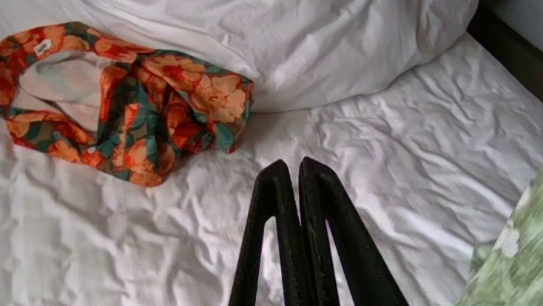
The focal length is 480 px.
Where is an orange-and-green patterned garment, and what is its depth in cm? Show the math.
Pixel: (121, 104)
Opposite edges: (92, 166), (133, 44)
Size in pixels = √((133 − 92)² + (166 − 44)²) = 129 px
Real size ≈ 20.4 cm
Distance = focal length × real size ÷ size in pixels = 480 × 20.4 ÷ 129 = 75.9 cm
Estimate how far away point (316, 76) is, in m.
0.811
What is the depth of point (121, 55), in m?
0.736
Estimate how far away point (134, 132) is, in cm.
70.5
